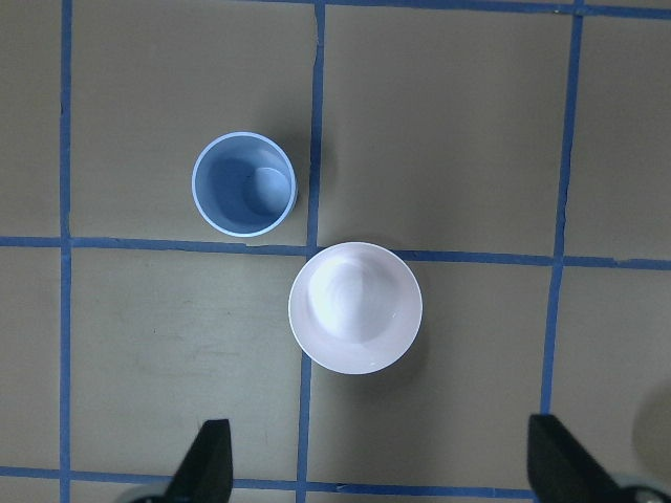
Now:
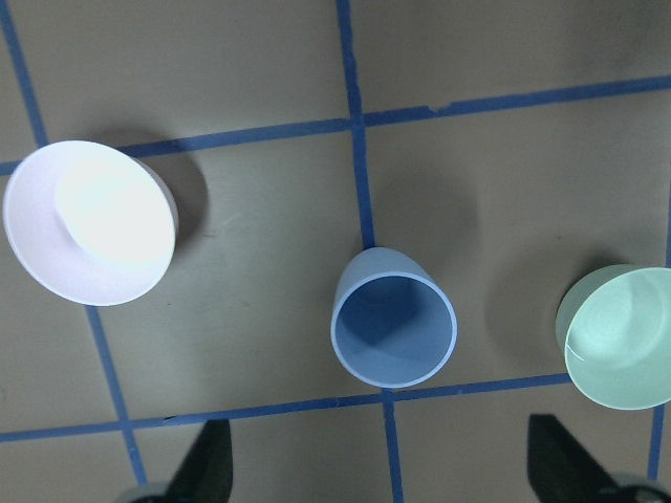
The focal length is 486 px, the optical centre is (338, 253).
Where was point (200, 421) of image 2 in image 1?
[368, 492]
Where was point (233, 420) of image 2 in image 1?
[395, 495]
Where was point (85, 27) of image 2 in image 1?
[371, 159]
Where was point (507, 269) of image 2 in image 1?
[657, 398]
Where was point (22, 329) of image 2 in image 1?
[241, 383]
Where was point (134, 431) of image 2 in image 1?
[307, 492]
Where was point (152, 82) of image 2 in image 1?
[410, 205]
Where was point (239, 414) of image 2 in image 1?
[403, 490]
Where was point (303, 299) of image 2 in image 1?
[486, 395]
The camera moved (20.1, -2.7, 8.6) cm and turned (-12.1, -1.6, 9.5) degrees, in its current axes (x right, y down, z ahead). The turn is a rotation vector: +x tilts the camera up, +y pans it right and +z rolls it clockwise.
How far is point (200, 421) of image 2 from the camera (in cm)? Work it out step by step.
Match in image 1: (368, 492)
Lens distortion: small
With the camera's turn undone = (368, 492) rotated by (12.1, 1.6, -9.5) degrees = (407, 367)
Parallax in x = 407 - 200 = 207 px
Pixels from centre = 407 - 338 = 69 px
Depth = (focal length · move right - pixels from centre · move ahead) / parallax = (486 · 20.1 - 69 · 8.6) / 207 = (9768.6 - 593.4) / 207 = 9175.2 / 207 = 44.3 cm
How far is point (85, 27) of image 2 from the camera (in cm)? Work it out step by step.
Match in image 1: (371, 159)
Lens distortion: small
With the camera's turn undone = (371, 159) rotated by (12.1, 1.6, -9.5) degrees = (361, 41)
Parallax in x = 361 - 85 = 276 px
Pixels from centre = 361 - 338 = 23 px
Depth = (focal length · move right - pixels from centre · move ahead) / parallax = (486 · 20.1 - 23 · 8.6) / 276 = (9768.6 - 197.8) / 276 = 9570.8 / 276 = 34.7 cm
